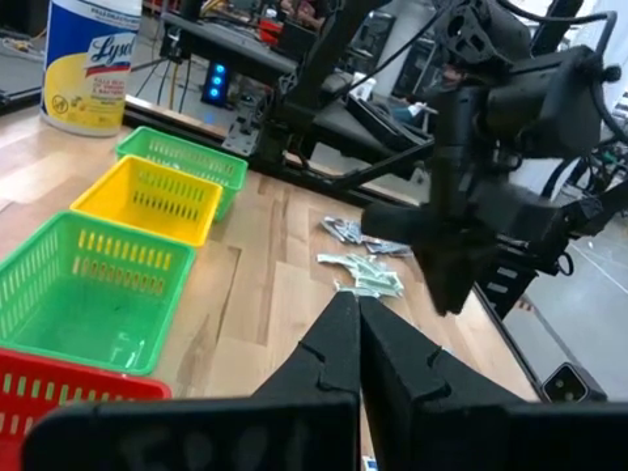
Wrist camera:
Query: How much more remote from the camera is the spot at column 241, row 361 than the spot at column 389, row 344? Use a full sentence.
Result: In this image, the spot at column 241, row 361 is behind the spot at column 389, row 344 by roughly 29.2 centimetres.
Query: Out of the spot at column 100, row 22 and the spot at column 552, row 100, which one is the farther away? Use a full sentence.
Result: Given the spot at column 100, row 22 and the spot at column 552, row 100, the farther one from the lens is the spot at column 100, row 22.
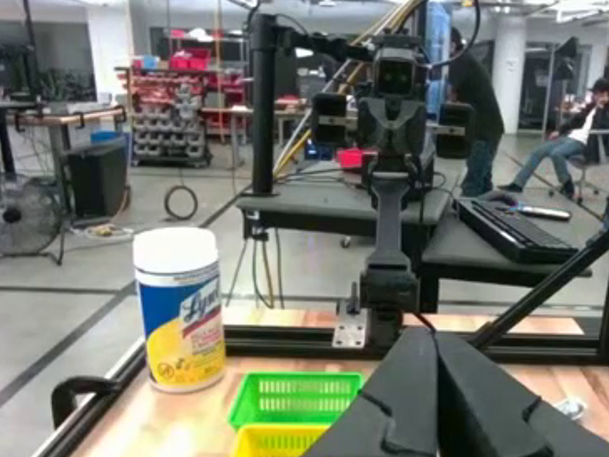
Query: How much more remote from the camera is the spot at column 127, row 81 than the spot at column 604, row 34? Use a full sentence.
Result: In this image, the spot at column 127, row 81 is behind the spot at column 604, row 34 by roughly 110.6 centimetres.
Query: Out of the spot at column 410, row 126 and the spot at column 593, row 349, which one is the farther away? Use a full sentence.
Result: Given the spot at column 410, row 126 and the spot at column 593, row 349, the farther one from the lens is the spot at column 593, row 349.
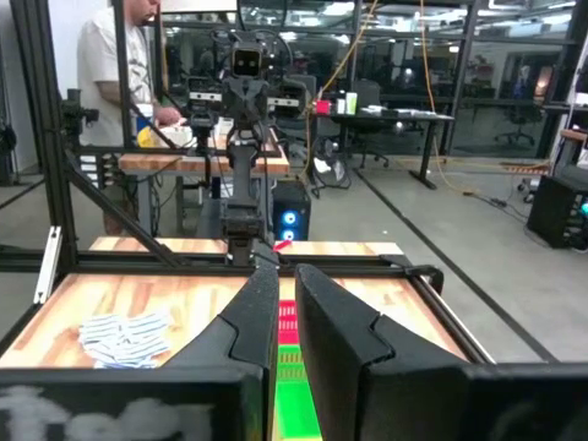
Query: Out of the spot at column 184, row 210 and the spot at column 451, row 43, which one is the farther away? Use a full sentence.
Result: Given the spot at column 184, row 210 and the spot at column 451, row 43, the farther one from the lens is the spot at column 451, row 43.
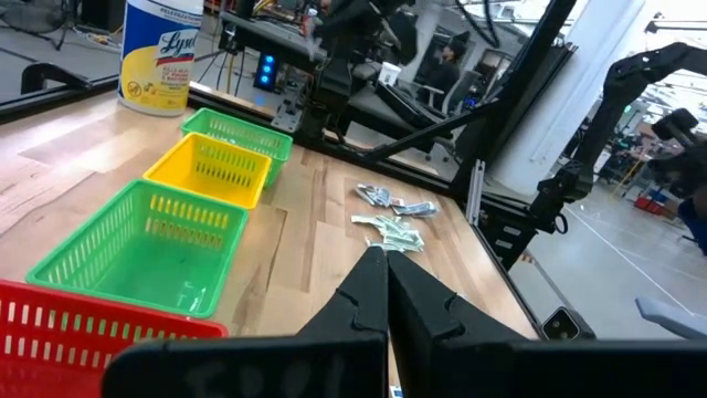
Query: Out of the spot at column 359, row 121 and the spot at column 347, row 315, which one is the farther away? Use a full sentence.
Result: Given the spot at column 359, row 121 and the spot at column 347, row 315, the farther one from the lens is the spot at column 359, row 121.
